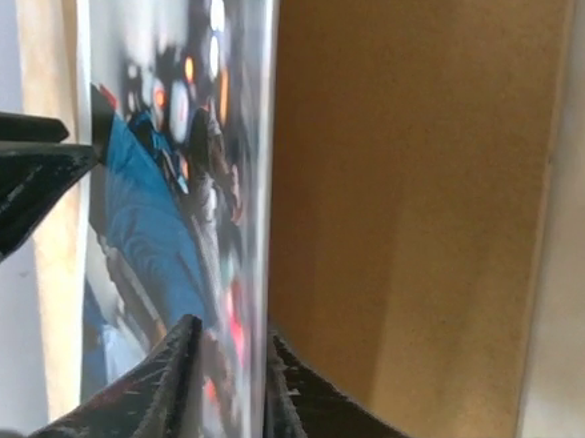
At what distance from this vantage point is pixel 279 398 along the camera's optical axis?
0.289 ft

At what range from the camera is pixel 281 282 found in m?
0.207

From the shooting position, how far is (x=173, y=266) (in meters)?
0.267

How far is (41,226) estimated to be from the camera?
0.453 meters

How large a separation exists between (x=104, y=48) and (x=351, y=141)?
186 millimetres

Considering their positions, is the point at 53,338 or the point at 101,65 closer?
the point at 101,65

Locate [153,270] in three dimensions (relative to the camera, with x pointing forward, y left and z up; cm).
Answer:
(28.5, 7.0, -2.6)

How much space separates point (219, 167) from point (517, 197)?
117mm

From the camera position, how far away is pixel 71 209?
15.36 inches

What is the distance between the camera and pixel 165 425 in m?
0.076

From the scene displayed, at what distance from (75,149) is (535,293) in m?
0.241

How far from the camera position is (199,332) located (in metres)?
0.134

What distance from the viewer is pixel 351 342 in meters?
0.182

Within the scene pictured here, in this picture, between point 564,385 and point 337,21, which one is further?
point 337,21

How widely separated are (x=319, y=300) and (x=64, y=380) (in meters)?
0.351

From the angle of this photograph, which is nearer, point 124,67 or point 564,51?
point 564,51

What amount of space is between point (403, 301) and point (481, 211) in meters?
0.036

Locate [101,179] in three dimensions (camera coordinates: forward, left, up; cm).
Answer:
(32.5, 11.0, 2.3)

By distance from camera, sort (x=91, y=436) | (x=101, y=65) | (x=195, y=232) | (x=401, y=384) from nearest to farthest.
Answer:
(x=91, y=436) → (x=401, y=384) → (x=195, y=232) → (x=101, y=65)

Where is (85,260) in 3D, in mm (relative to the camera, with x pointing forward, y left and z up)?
(368, 136, -27)

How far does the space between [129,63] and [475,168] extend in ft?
0.635

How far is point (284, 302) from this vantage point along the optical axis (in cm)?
20.7

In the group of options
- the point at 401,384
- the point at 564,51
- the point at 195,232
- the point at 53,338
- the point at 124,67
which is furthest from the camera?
the point at 53,338
